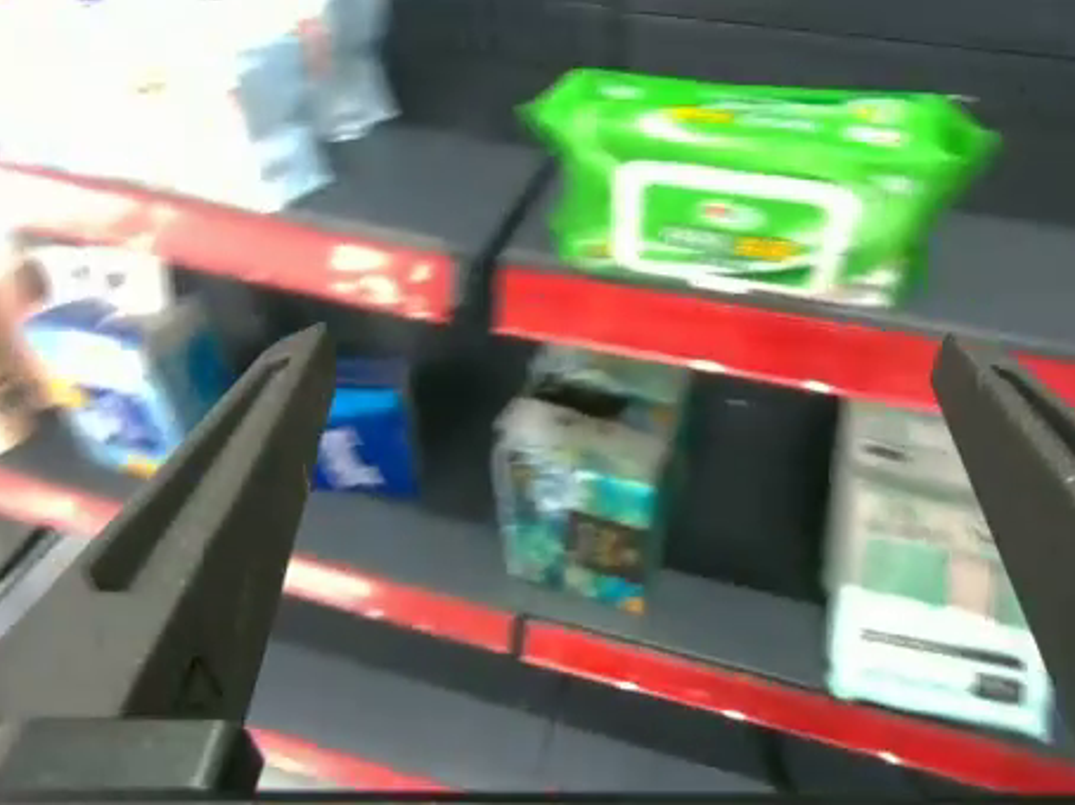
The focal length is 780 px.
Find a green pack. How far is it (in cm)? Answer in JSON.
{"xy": [749, 188], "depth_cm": 39.6}
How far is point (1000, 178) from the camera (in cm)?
56.0
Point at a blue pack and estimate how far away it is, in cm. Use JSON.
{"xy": [363, 462], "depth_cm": 86.9}
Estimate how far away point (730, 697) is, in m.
0.733
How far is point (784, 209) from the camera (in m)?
0.399
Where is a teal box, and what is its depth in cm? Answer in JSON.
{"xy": [590, 427], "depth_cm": 68.6}
